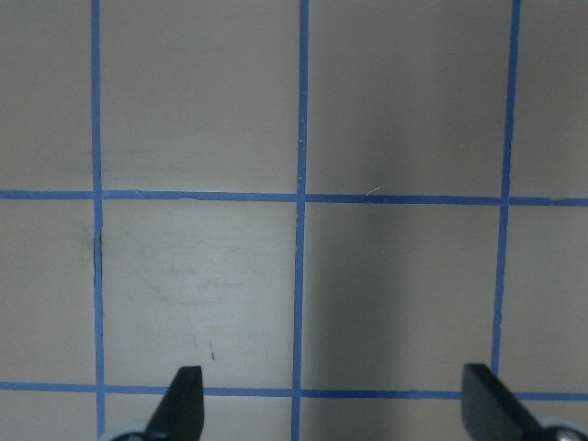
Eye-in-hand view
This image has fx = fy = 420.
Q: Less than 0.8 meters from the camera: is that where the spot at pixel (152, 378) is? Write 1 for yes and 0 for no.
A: 1
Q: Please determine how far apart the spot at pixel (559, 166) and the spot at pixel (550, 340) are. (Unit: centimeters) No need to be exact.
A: 21 centimeters
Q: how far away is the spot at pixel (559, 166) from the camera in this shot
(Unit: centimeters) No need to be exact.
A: 50 centimeters
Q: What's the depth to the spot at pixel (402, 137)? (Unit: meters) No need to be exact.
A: 0.50 meters
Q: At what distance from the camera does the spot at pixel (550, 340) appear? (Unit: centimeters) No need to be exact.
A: 51 centimeters
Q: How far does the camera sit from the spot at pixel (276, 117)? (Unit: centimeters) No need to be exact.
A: 50 centimeters
